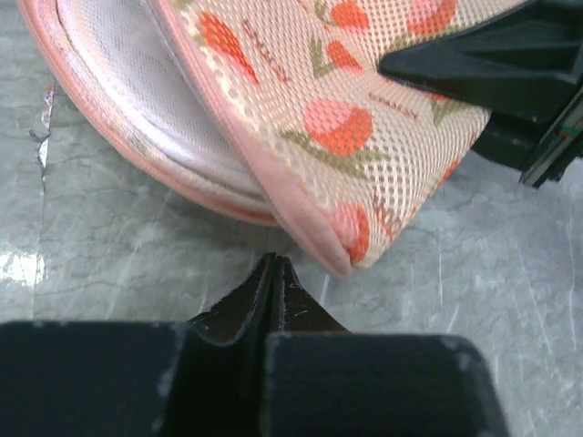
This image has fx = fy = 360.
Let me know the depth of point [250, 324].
3.1 inches
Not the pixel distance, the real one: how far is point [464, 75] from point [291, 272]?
4.4 inches
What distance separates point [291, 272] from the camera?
4.8 inches
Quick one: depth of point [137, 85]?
4.0 inches
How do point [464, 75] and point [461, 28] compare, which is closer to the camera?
Point [464, 75]
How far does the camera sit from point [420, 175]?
4.8 inches
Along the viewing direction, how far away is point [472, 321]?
8.2 inches
